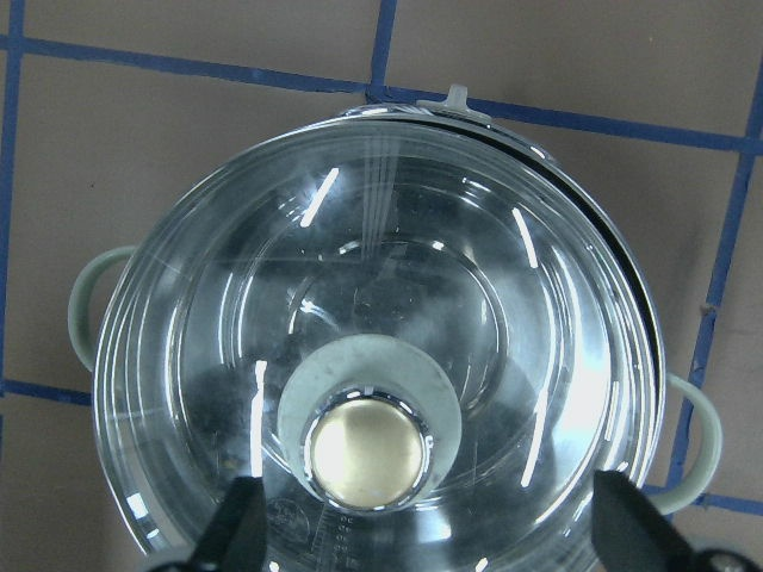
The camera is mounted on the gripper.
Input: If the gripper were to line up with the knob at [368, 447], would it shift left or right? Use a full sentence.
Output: To line up with the knob at [368, 447], the gripper must shift left.
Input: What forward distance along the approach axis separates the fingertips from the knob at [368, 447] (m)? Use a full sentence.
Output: The along-axis distance from the fingertips to the knob at [368, 447] works out to 0.023 metres.
